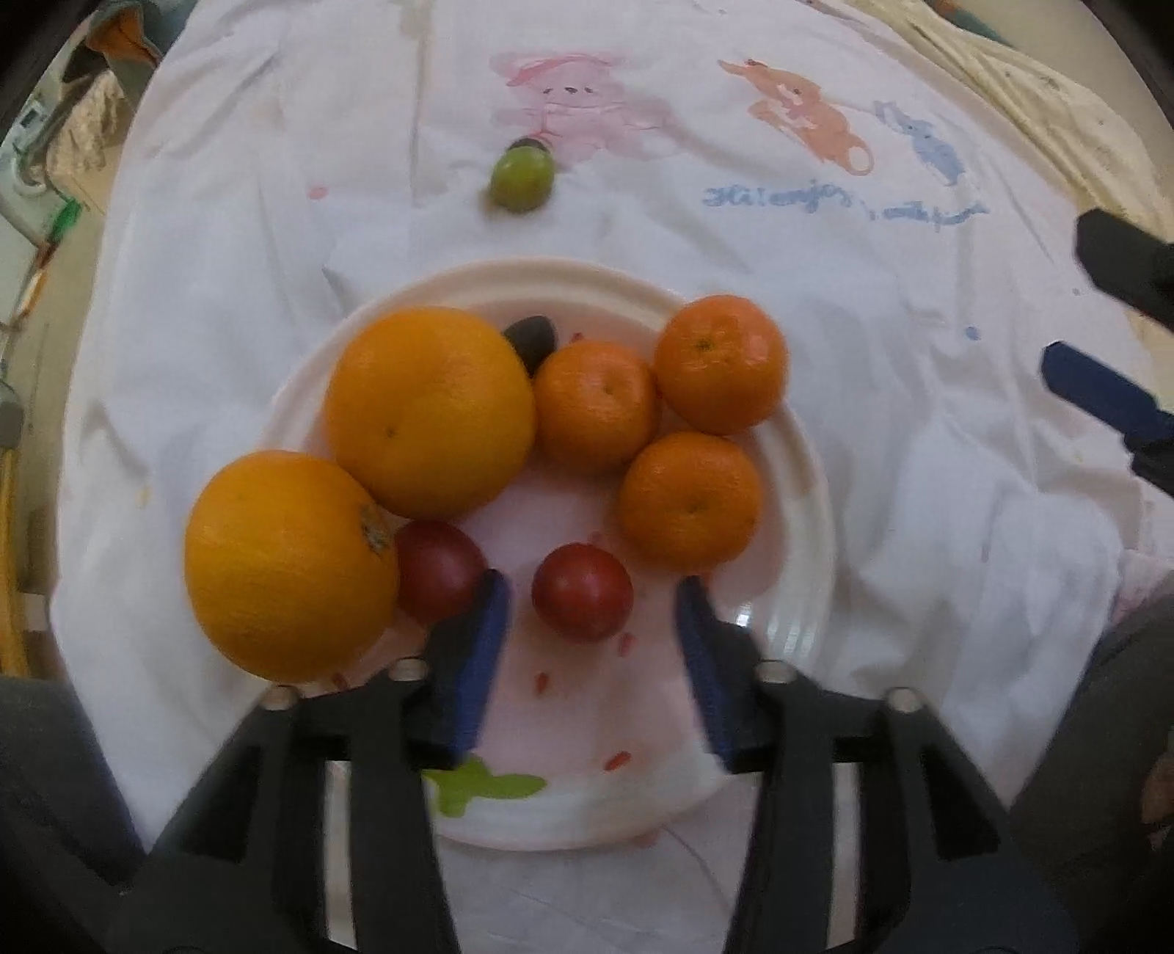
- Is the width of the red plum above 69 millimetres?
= no
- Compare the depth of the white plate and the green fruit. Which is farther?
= green fruit
